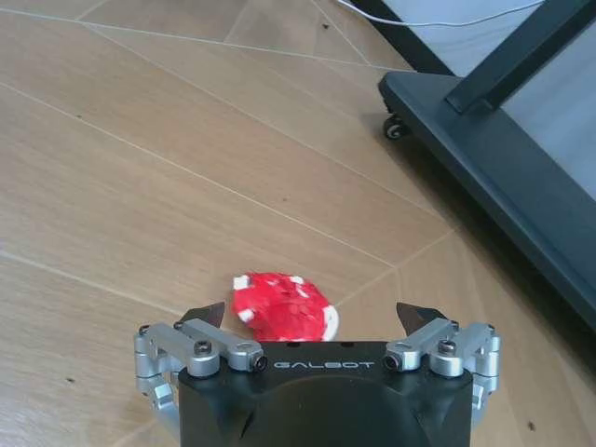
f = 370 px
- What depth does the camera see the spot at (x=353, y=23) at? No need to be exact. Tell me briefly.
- Approximately 92 centimetres.
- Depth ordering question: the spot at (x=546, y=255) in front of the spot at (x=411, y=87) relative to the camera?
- yes
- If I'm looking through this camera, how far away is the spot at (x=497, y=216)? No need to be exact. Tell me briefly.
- Roughly 48 centimetres from the viewpoint.
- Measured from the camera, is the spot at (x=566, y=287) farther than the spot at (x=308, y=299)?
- yes
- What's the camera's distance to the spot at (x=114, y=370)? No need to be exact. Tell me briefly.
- Roughly 22 centimetres.
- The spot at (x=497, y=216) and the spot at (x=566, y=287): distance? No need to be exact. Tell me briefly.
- Close to 12 centimetres.
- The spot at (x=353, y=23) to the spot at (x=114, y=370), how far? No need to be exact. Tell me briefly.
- About 96 centimetres apart.
